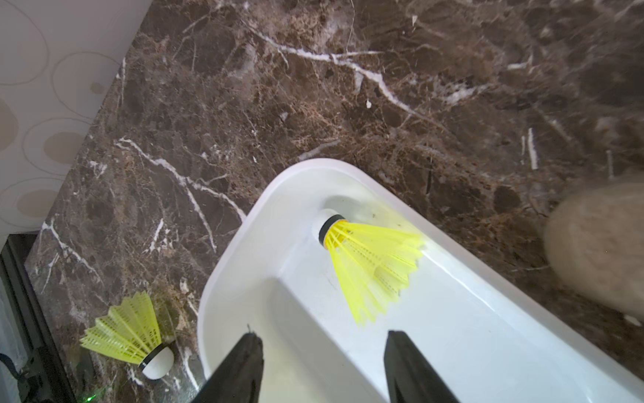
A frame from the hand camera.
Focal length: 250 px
is the shallow white plastic storage box located at x=509, y=348 nearer to camera compared to the surface at x=148, y=350 -> Yes.
How far does the surface at x=284, y=285 lie from the point of view of this shot? A rough figure will do. -> Roughly 9 inches.
What depth does the camera see the surface at x=328, y=121 at? A rough figure will do. -> Roughly 9 inches.
What's the depth to the surface at x=197, y=388? A rough figure will do. -> Roughly 10 inches.
